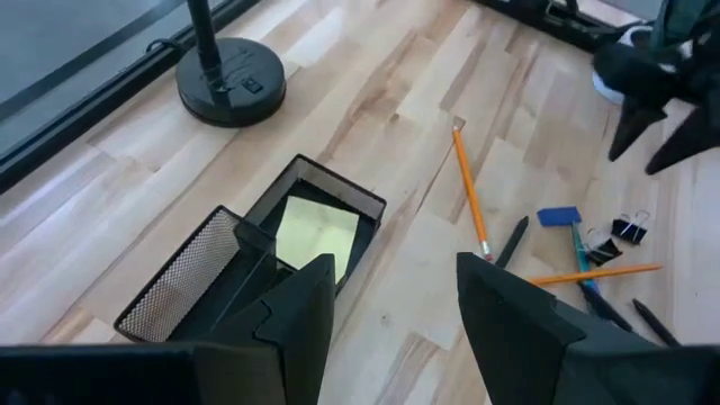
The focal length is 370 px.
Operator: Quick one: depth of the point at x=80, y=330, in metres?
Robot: 0.309 m
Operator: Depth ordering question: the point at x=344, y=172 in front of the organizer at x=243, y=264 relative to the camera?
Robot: Nope
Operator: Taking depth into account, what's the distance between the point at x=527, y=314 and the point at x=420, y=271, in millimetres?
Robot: 311 mm
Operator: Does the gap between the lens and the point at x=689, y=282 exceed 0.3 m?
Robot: Yep
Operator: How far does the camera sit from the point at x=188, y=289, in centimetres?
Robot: 33.1 cm
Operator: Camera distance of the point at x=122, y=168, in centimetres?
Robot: 38.9 cm
